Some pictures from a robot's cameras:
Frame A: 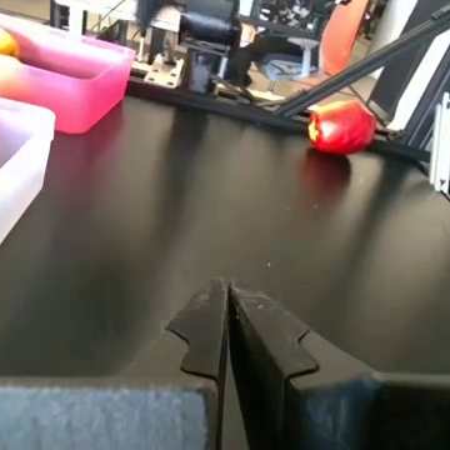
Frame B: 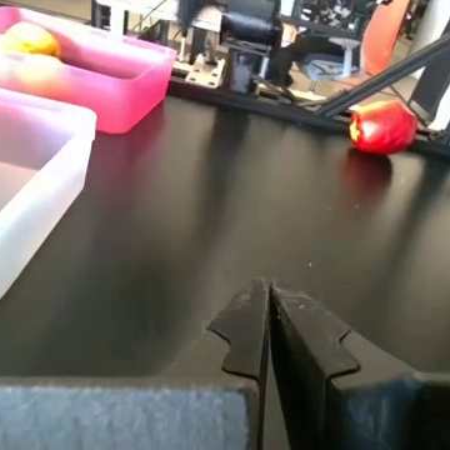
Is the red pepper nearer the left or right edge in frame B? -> right
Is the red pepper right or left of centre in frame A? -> right
